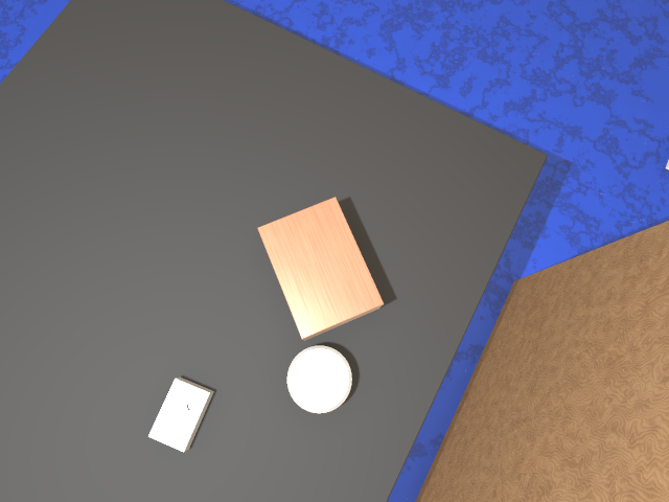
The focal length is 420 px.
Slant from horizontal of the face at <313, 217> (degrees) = 0°
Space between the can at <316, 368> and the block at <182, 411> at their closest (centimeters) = 10 cm
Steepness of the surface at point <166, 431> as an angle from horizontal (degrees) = 0°
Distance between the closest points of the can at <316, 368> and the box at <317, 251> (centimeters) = 1 cm
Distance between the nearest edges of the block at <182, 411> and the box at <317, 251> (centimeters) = 14 cm
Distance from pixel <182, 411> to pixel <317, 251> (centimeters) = 27 cm
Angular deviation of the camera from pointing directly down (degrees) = 14°
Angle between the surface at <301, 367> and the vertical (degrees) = 90°
